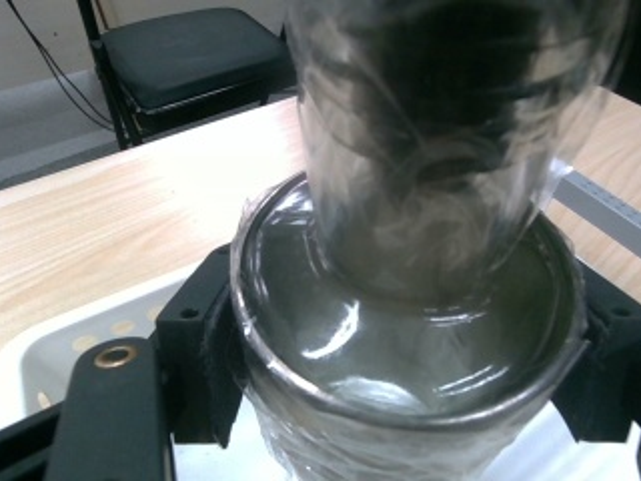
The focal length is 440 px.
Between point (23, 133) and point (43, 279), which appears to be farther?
point (23, 133)

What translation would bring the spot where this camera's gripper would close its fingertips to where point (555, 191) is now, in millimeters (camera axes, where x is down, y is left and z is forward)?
(-34, -111, 113)

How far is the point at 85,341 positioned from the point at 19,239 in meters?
0.172

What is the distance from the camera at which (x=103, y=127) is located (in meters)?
1.396

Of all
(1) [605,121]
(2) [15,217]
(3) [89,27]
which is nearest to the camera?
(2) [15,217]

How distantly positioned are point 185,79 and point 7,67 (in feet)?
2.133

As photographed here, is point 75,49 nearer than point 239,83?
No

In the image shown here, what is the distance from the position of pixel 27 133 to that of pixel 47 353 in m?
1.414

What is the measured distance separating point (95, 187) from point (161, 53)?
2.372 feet

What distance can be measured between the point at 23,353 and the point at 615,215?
0.841 feet

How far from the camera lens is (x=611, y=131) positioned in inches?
15.07

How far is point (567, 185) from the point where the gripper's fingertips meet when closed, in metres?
0.160

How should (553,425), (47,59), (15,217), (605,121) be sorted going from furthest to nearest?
(47,59) → (605,121) → (15,217) → (553,425)

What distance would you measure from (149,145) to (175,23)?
834 mm

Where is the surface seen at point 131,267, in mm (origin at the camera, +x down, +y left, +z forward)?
(17, 119, 281)

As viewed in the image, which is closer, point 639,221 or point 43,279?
point 639,221

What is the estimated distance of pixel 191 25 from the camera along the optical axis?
3.416 feet

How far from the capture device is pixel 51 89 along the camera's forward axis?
126.4cm

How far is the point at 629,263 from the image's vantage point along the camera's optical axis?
27.9 centimetres

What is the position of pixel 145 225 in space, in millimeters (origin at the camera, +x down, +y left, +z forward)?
(-10, 121, 307)

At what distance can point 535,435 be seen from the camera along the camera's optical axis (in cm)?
20.3

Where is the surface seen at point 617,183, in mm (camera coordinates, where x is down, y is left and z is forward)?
(-46, -237, 332)

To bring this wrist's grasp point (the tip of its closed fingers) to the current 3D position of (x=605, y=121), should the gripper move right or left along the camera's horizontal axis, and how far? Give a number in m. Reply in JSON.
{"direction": "right", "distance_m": 0.254}

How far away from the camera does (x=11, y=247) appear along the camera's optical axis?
0.294 meters

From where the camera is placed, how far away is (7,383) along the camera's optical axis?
0.148 meters

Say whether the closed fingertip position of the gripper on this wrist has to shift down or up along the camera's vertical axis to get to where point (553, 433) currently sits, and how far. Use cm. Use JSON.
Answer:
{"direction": "down", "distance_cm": 8.6}

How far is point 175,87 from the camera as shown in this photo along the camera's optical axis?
2.808ft
